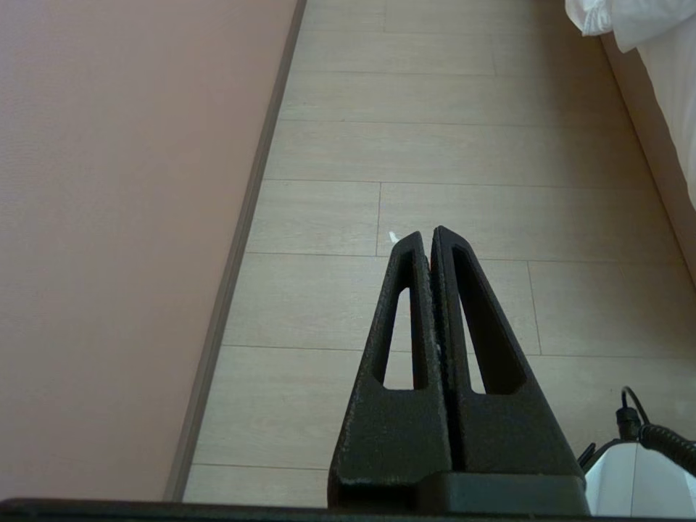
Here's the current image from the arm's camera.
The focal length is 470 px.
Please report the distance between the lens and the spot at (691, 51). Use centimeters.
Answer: 56.7 cm
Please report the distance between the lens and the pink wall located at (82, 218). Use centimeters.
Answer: 50.3 cm
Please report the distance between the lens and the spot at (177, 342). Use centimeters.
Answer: 70.4 cm
